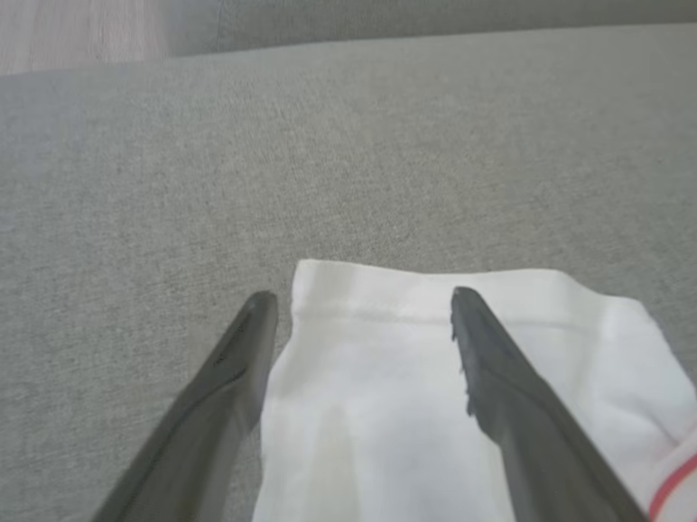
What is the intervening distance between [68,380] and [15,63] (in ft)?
2.55

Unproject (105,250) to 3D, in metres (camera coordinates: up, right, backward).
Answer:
(0.004, -0.087, -0.158)

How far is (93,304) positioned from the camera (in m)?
0.15

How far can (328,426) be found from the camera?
125mm

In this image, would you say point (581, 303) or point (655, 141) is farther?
point (655, 141)

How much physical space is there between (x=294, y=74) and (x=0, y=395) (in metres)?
0.17

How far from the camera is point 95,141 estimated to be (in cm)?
18.5

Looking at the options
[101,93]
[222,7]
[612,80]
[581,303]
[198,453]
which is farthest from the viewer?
[222,7]

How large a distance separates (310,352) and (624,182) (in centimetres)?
15.6

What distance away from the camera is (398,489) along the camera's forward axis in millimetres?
117

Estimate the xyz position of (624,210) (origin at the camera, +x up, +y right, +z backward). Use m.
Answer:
(0.021, 0.115, -0.180)

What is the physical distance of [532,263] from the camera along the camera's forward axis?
0.16 metres

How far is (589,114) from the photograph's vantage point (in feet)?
0.70

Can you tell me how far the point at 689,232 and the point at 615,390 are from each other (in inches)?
3.76

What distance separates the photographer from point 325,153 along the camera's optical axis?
0.611 feet

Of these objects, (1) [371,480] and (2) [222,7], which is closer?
(1) [371,480]

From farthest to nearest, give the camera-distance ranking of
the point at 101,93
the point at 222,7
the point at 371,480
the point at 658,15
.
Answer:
the point at 658,15, the point at 222,7, the point at 101,93, the point at 371,480

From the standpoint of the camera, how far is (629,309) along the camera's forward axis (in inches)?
5.54

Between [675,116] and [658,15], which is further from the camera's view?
[658,15]

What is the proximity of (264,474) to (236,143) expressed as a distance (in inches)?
5.01

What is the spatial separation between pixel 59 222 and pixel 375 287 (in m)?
0.12

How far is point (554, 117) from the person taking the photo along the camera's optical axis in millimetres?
209

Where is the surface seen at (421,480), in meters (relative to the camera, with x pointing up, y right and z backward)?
(-0.057, 0.019, -0.117)
